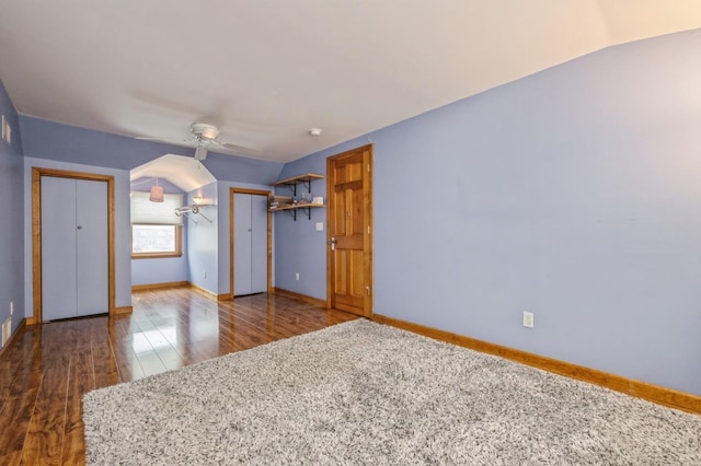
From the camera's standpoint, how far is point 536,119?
8.38 ft

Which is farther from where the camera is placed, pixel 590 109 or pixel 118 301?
pixel 118 301

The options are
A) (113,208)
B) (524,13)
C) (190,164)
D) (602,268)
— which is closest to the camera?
(524,13)

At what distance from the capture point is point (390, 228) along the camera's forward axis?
12.2ft

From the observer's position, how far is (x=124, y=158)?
4199 millimetres

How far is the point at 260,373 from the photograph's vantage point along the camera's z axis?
239 cm

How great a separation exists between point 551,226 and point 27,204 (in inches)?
220

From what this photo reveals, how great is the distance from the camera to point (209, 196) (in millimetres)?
5473

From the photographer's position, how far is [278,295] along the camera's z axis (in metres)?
5.52

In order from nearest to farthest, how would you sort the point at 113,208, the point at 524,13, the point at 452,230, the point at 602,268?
the point at 524,13 < the point at 602,268 < the point at 452,230 < the point at 113,208

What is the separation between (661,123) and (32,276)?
6234 mm

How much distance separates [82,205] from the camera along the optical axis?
161 inches

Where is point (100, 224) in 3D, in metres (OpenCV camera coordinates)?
(-3.43, -0.11, 4.21)

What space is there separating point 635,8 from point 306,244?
4.35 meters

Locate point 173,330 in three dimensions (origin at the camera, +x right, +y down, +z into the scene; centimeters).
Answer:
(-201, 111, 349)

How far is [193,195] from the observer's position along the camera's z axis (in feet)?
20.1

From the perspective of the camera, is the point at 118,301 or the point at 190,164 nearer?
the point at 118,301

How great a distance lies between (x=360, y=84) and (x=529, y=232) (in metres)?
1.93

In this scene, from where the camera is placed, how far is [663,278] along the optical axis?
2.01 metres

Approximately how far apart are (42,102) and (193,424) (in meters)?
3.40

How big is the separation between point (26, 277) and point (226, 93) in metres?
3.35

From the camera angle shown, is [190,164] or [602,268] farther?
[190,164]

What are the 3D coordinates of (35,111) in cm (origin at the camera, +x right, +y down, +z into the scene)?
(-328, -127, 320)
